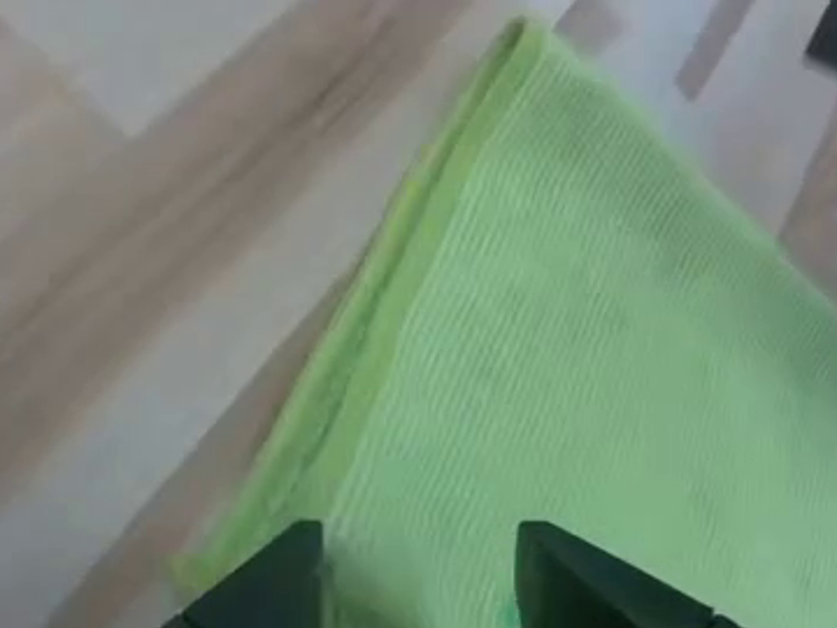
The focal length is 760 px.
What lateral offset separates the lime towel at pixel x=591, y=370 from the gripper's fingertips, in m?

I'd say 0.043 metres to the right.

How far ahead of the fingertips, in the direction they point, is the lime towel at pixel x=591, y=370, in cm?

Close to 6.3 centimetres.

